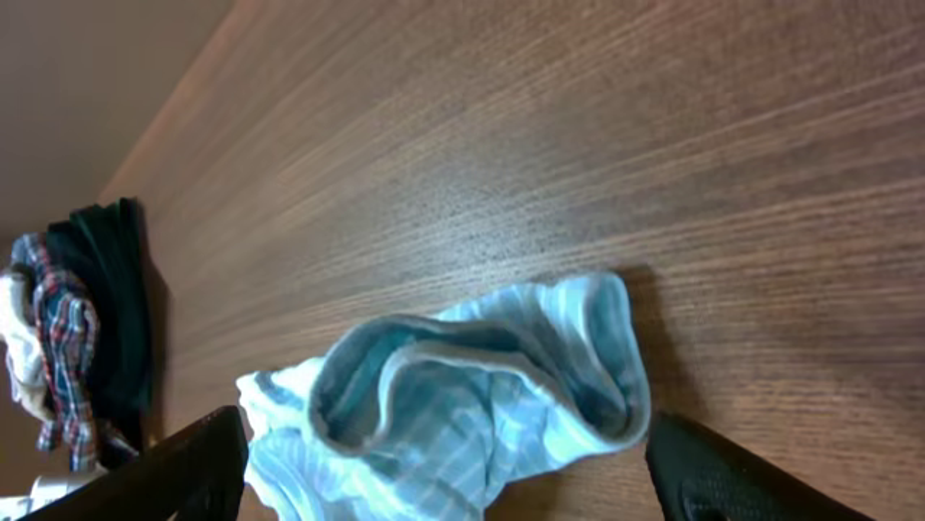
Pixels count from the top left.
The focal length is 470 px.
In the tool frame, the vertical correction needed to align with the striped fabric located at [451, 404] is 2 in down.
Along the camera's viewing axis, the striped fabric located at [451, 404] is 7 in out.
